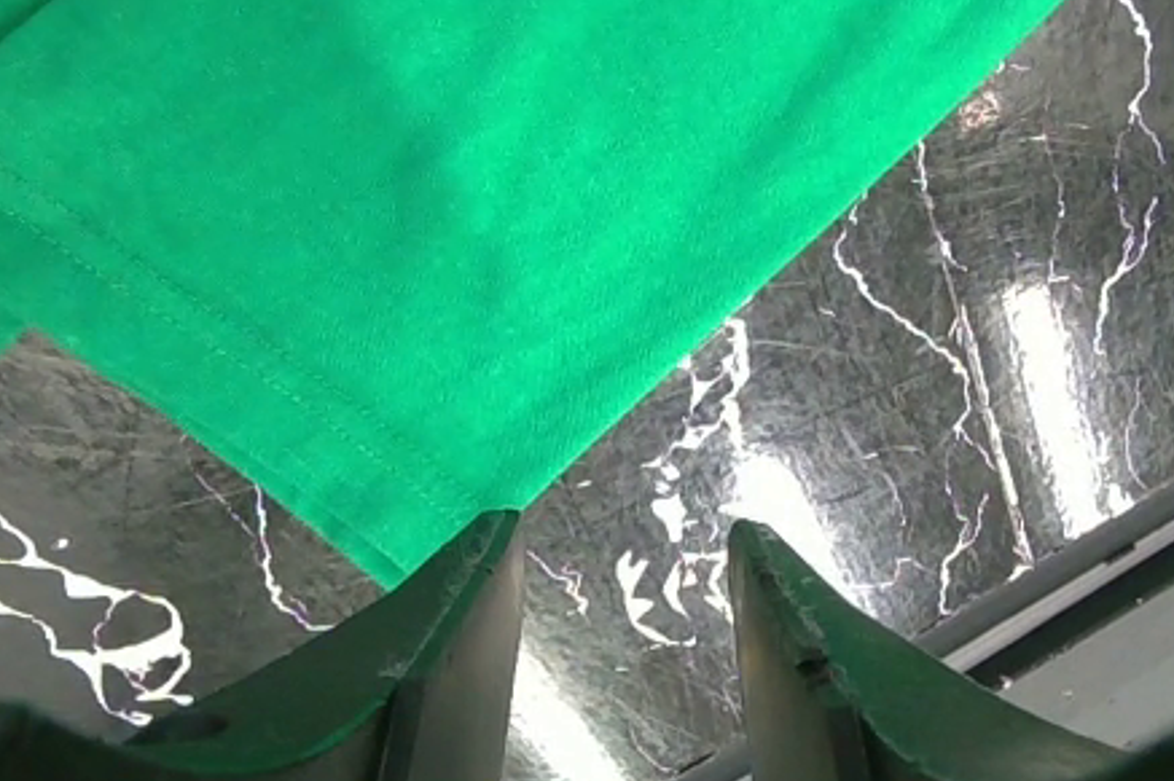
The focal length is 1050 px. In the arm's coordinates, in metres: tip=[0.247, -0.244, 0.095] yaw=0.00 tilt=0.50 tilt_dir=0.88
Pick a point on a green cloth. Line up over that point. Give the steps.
Green cloth: pixel (374, 95)
Spot straight below the gripper: (500, 323)
Gap right in the picture ~ -0.021 m
Gap up in the picture ~ 0.047 m
Picture right, in the arm's axes = (cos(yaw), sin(yaw)) = (cos(0.00), sin(0.00)) = (1.000, 0.000)
Picture up, in the arm's axes = (-sin(yaw), cos(yaw)) = (0.000, 1.000)
Move = gap right * picture right + gap up * picture up = -0.021 * (1.000, 0.000) + 0.047 * (0.000, 1.000) = (-0.021, 0.047) m
Goal = tip + move = (0.247, -0.244) + (-0.021, 0.047) = (0.226, -0.197) m
Distance to move = sqrt((-0.021)**2 + 0.047**2) = 0.051 m
Lined up before moving (within 0.02 m)? 0.051 >= 0.02, so no
